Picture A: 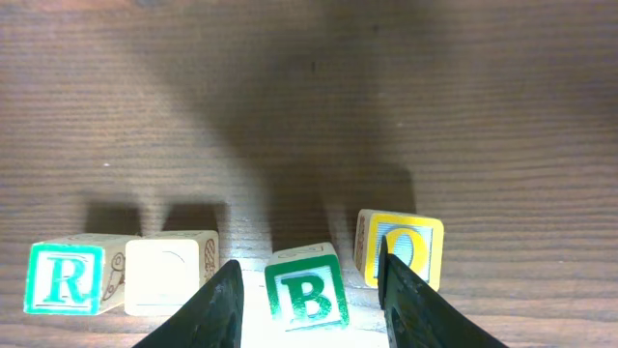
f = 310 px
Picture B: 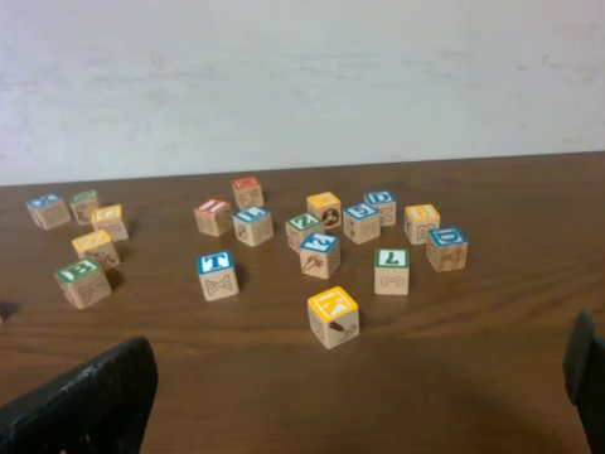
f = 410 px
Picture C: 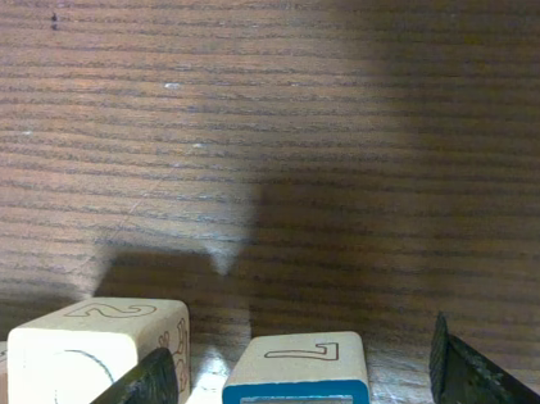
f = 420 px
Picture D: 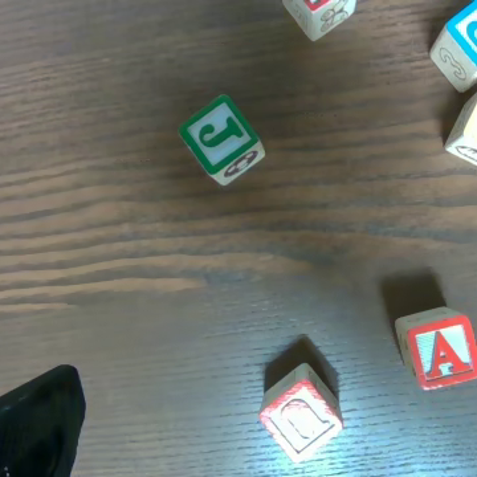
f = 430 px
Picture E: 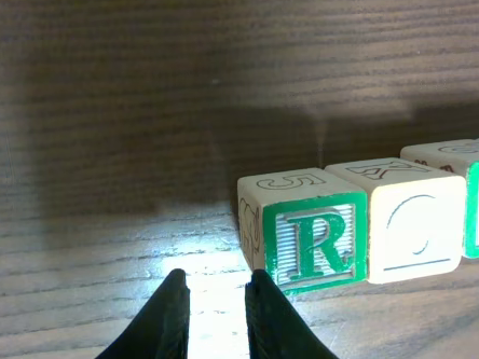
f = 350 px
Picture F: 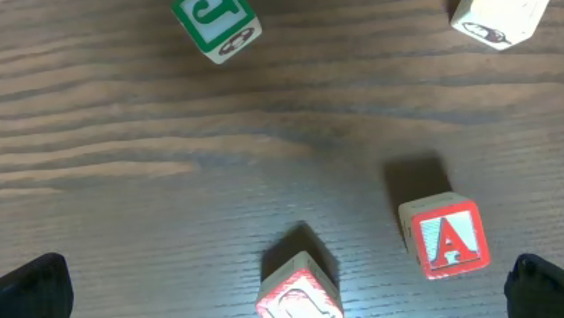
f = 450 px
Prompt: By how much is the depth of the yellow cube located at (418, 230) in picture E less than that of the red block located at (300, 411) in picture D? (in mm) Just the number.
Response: 100

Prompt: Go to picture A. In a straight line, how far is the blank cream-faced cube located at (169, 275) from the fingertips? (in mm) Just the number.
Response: 63

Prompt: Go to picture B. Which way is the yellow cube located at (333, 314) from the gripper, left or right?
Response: left

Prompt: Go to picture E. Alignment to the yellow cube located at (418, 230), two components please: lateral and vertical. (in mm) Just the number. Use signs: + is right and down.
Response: (59, -12)

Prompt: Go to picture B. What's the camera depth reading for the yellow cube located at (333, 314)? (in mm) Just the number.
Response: 304

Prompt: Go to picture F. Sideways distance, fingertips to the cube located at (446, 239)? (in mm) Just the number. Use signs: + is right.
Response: 72

